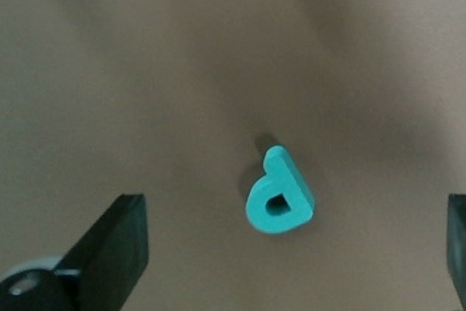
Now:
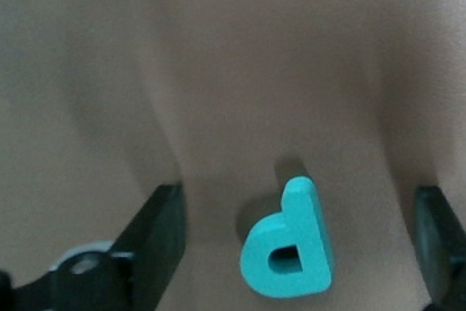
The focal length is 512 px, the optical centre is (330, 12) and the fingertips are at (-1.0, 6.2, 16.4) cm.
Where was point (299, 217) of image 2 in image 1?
[280, 174]
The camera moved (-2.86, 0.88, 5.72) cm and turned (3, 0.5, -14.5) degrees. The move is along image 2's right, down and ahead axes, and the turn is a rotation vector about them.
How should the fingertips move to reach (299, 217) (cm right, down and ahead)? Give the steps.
In image 1: (280, 174)
Lens distortion: small
Without the rotation = (280, 174) rotated by (-3, -0.5, 14.5) degrees = (231, 185)
Parallax in x = 231 - 299 = -68 px
Pixels from centre = 231 - 330 = -99 px
Depth = (focal length * move right - pixels from centre * move ahead) / parallax = (512 * (-2.86) - (-99) * 5.72) / (-68) = (-1464.32 - (-566.28)) / (-68) = -898.04 / (-68) = 13.2 cm
Right of the camera = (x - centre x) * depth / focal length = (299 - 330) * 13.2 / 512 = -0.8 cm
Down from the camera = (y - centre y) * depth / focal length = (217 - 12) * 13.2 / 512 = 5.3 cm
From the fingertips = (right, down, depth) - fingertips = (-0.8, 5.3, 13.2) - (-1.0, 6.2, 16.4) = (0.2, -0.9, -3.2) cm
Between the fingers? maybe
